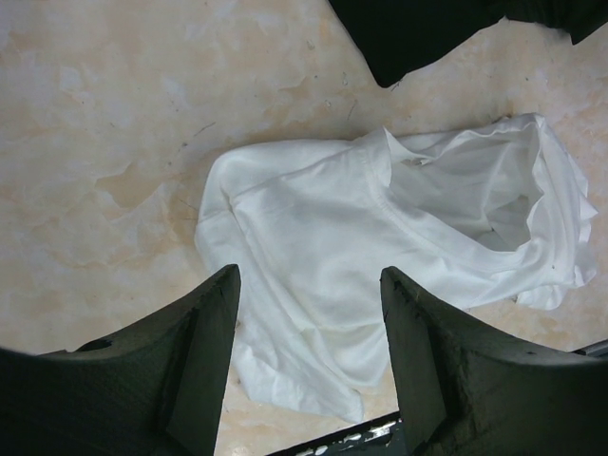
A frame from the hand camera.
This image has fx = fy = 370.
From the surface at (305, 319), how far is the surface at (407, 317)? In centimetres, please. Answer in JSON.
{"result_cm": 15.5}

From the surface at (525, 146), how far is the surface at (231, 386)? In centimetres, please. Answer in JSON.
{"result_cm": 31.0}

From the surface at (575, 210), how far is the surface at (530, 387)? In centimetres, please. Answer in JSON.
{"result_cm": 31.9}

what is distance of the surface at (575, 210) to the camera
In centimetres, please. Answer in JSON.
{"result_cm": 30.2}

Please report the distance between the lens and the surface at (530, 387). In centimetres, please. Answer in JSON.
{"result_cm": 4.9}

